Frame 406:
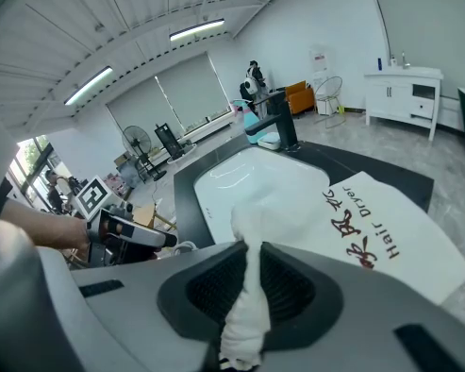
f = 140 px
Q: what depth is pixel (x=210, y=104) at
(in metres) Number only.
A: 4.23
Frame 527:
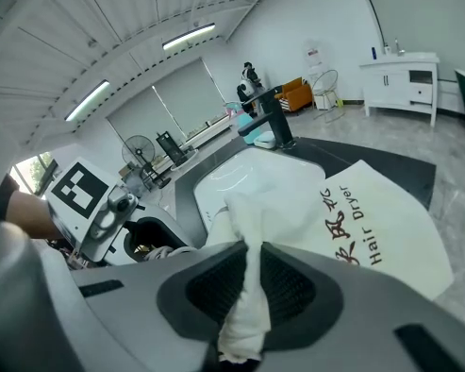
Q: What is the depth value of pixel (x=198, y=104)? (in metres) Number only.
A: 4.13
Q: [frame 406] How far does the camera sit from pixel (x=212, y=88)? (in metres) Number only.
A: 3.99
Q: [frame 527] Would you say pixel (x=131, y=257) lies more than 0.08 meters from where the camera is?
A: Yes
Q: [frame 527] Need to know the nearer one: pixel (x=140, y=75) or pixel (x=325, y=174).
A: pixel (x=325, y=174)
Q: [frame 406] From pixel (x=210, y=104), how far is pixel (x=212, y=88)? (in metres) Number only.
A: 0.56
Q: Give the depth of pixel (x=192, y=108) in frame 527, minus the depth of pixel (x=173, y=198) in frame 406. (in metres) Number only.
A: 1.84
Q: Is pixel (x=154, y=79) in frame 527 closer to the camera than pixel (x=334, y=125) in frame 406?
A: No
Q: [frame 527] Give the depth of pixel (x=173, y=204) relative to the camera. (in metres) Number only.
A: 2.44
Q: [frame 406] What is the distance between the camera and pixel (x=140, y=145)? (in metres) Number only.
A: 3.11
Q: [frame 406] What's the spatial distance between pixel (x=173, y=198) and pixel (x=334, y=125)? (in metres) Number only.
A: 2.88
